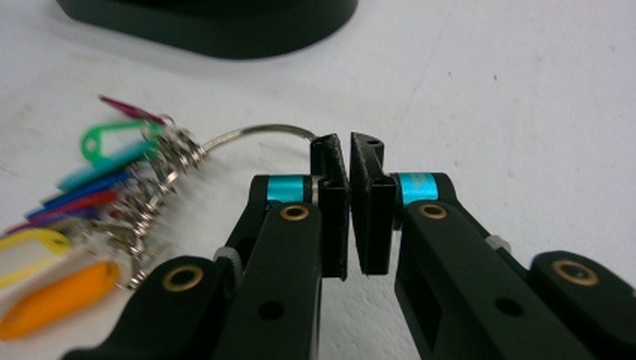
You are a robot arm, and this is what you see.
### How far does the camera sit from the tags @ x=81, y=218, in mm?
140 mm

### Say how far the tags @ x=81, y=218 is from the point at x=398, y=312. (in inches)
5.4 in

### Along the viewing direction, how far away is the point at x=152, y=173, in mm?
163 mm

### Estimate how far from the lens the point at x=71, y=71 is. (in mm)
237 mm

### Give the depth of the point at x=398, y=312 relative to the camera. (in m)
0.121 m

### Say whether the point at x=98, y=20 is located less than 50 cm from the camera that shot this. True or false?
true

